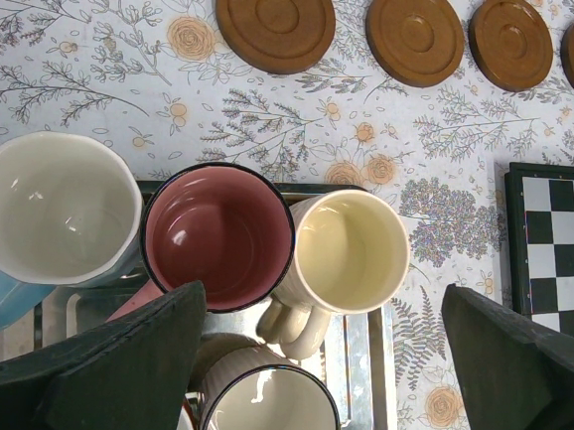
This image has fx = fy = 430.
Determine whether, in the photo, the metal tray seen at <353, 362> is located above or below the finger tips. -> Below
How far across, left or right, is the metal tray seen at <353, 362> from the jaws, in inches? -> 0.9 in right
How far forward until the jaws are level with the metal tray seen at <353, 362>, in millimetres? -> Roughly 84 mm
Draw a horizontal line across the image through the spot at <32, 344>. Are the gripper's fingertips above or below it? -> Above
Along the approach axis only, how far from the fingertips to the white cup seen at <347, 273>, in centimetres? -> Roughly 14.2 cm
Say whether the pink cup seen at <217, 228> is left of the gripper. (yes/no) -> Yes
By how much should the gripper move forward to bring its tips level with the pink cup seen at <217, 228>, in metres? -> Roughly 0.155 m
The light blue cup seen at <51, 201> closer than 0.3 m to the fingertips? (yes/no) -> Yes
